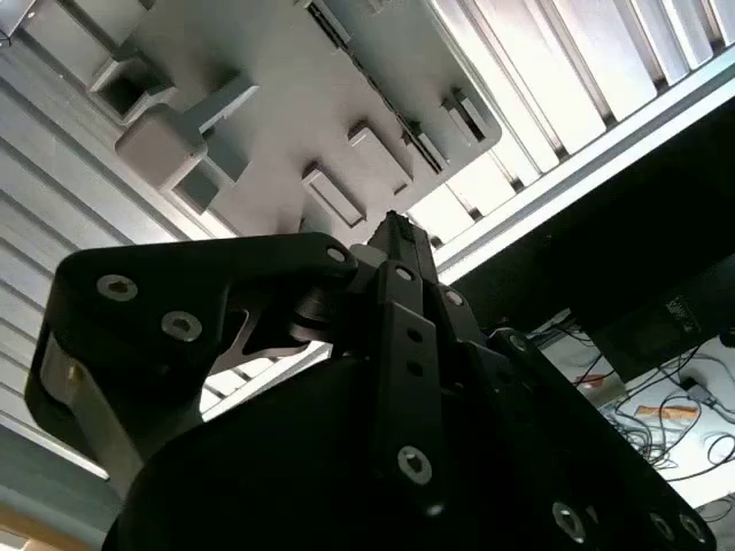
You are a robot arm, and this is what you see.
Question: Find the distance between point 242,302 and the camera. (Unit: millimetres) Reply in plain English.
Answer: From the viewpoint of this photo, point 242,302 is 105 millimetres away.

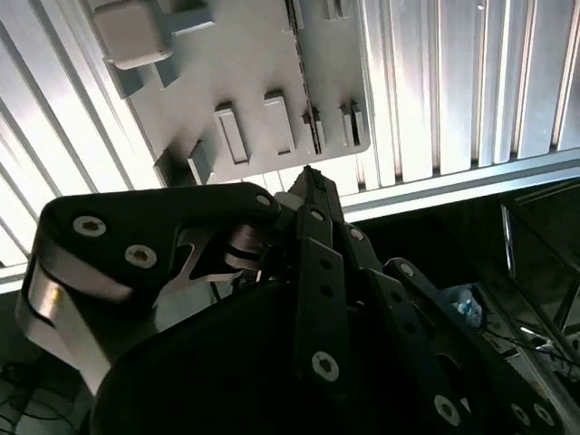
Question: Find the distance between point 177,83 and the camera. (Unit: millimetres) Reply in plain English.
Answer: From the viewpoint of this photo, point 177,83 is 320 millimetres away.

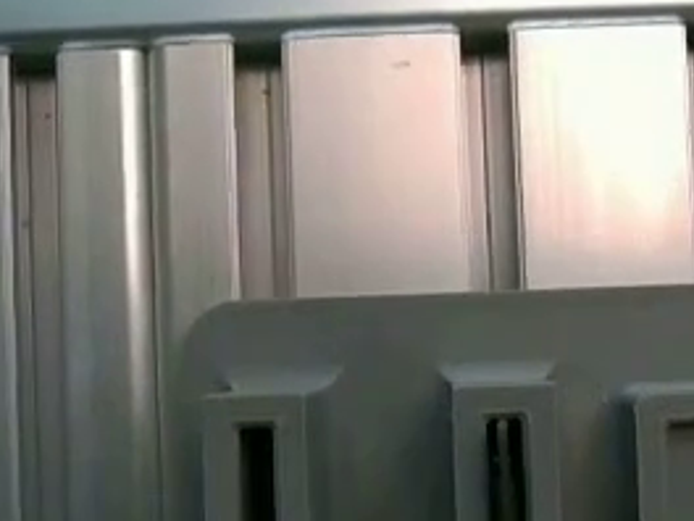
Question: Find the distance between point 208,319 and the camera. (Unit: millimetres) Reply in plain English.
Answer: From the viewpoint of this photo, point 208,319 is 177 millimetres away.

